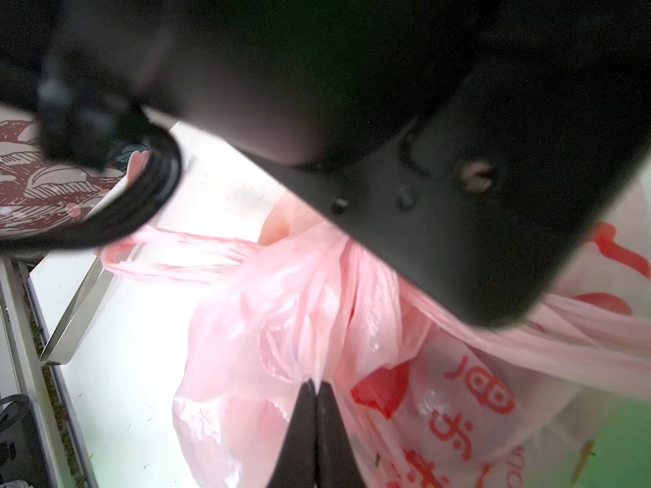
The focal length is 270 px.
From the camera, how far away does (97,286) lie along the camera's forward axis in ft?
0.959

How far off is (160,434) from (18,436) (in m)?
0.155

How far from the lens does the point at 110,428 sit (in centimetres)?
24.4

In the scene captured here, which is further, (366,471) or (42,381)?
(42,381)

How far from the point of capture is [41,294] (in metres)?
0.326

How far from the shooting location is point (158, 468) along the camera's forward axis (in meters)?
0.221

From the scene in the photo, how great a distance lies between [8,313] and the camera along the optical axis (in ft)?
1.067

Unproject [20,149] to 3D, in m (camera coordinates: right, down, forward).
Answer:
(-0.384, -0.111, 0.329)

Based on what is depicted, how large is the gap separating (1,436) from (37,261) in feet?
0.795

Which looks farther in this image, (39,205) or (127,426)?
(39,205)

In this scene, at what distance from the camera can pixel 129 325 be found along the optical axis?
276 millimetres

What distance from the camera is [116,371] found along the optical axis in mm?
262

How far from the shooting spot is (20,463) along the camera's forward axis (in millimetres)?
243

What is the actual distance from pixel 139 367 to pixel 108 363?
40 millimetres

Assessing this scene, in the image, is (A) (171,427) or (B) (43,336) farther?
(B) (43,336)

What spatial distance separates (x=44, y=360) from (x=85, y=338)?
1.36 inches

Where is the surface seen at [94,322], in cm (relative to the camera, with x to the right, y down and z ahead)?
(-25.2, 8.0, 29.0)

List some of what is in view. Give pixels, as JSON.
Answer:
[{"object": "knot", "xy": [356, 259]}, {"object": "handle strip", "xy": [168, 253]}]
